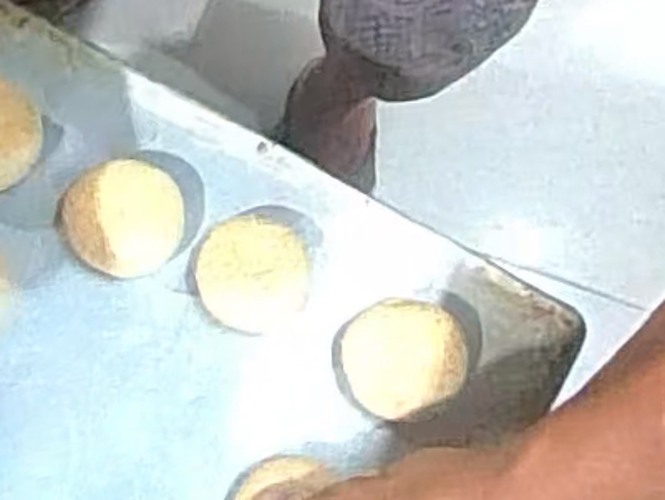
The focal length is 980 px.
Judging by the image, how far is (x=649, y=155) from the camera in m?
1.062

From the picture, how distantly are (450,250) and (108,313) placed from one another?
15.2 centimetres

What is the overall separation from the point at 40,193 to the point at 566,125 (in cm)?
74.9

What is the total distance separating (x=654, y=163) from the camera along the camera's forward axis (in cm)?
106.0

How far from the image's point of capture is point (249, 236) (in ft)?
1.329

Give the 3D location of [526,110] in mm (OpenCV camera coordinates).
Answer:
(204, -147, 1069)

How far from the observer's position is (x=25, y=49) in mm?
449

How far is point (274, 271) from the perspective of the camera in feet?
1.325

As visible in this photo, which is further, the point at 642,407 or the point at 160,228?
the point at 160,228

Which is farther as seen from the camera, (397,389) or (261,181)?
(261,181)

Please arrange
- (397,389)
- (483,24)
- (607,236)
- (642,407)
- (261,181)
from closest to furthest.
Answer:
(642,407)
(397,389)
(261,181)
(483,24)
(607,236)

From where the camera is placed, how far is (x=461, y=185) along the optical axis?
1050 millimetres

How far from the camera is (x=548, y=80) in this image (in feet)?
3.533

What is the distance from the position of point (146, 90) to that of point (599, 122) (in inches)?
28.69

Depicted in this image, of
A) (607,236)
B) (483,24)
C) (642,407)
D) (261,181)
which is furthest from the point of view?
(607,236)

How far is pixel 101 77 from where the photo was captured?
0.445m

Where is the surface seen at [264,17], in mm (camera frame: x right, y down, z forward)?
(-78, -261, 1113)

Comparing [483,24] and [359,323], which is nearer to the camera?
[359,323]

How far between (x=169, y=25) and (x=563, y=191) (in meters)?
0.460

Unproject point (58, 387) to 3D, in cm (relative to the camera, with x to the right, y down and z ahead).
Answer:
(-11.8, 6.0, 41.6)

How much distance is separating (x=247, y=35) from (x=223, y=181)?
27.51 inches

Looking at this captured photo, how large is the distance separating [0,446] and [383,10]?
0.343 m

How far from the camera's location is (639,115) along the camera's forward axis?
1.067 metres
